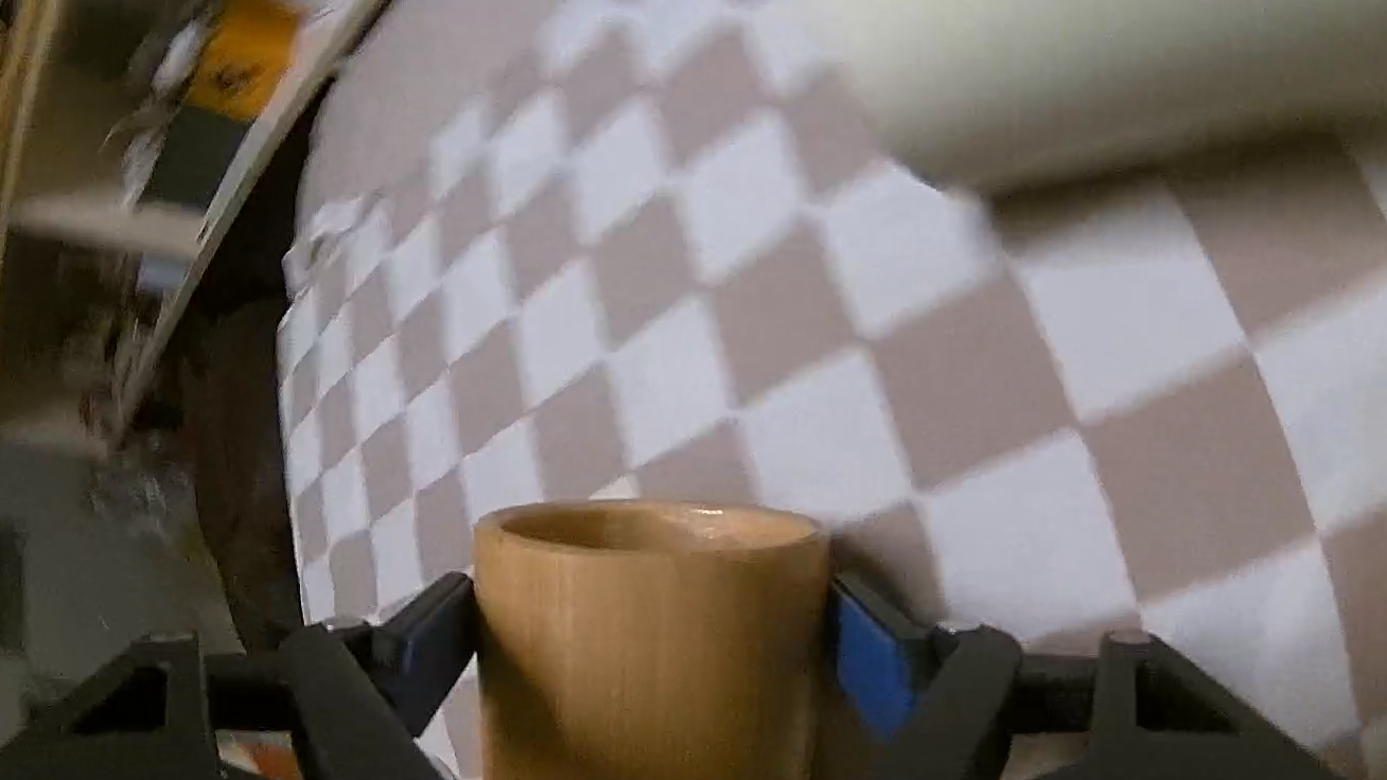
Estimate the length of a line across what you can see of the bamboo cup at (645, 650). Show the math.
Real span: about 5.5 cm
Endpoints: (483, 654), (818, 646)
Span in pixels = sqrt((818 - 483)^2 + (654 - 646)^2) = 335 px
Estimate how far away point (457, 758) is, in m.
0.272
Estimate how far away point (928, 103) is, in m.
0.128
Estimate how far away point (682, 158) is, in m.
0.232
